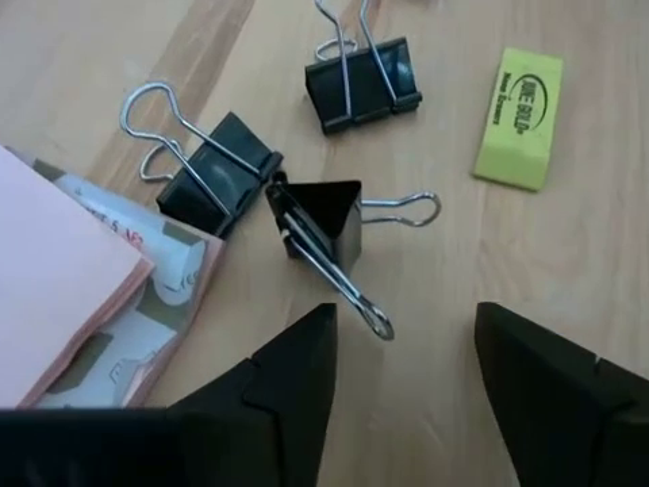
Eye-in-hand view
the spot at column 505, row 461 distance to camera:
3.8 in.
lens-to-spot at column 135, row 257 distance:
4.5 in.
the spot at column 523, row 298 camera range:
4.4 in.
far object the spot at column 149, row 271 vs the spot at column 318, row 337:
The spot at column 149, row 271.
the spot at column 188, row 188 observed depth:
4.7 in.
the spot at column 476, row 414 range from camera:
4.0 in.
